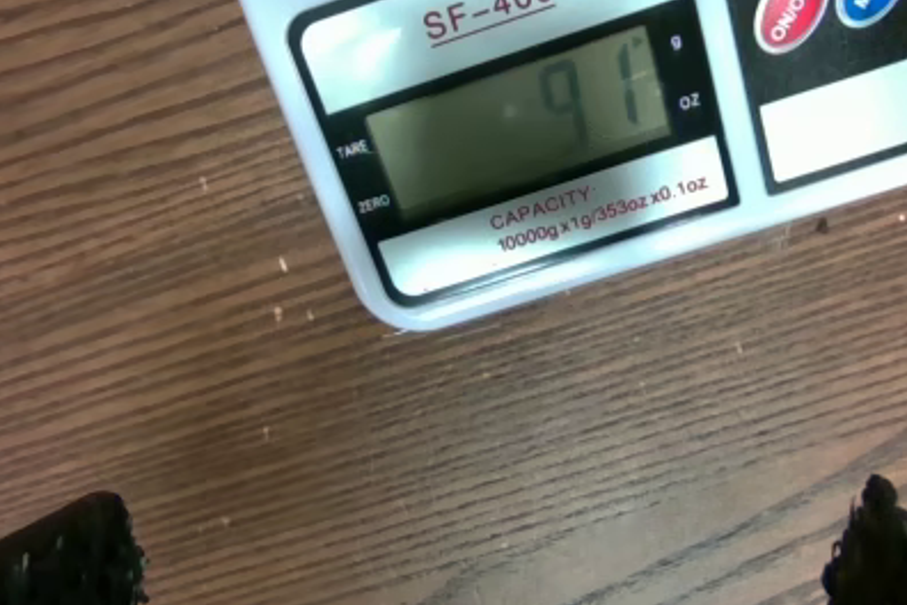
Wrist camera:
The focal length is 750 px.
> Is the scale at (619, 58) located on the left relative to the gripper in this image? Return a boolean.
false
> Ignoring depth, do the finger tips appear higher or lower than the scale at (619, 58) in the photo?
lower
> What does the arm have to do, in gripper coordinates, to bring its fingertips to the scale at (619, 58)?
2.1 cm to the right, 4.9 cm up, 6.3 cm forward
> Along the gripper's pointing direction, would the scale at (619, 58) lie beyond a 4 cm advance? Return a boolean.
true
